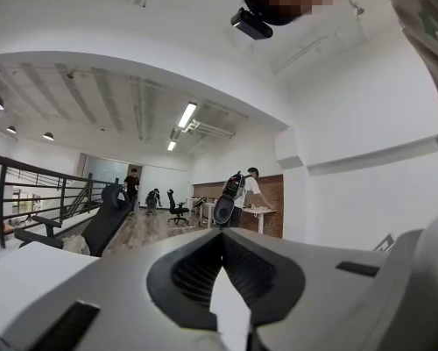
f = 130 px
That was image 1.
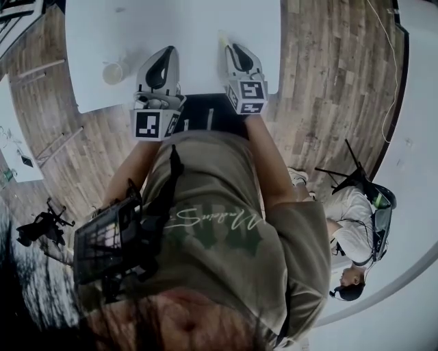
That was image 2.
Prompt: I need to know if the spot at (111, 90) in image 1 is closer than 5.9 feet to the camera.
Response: No.

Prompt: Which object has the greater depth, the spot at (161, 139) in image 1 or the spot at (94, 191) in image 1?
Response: The spot at (161, 139) in image 1 sits farther back.

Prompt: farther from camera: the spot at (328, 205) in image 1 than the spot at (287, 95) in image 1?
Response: No.

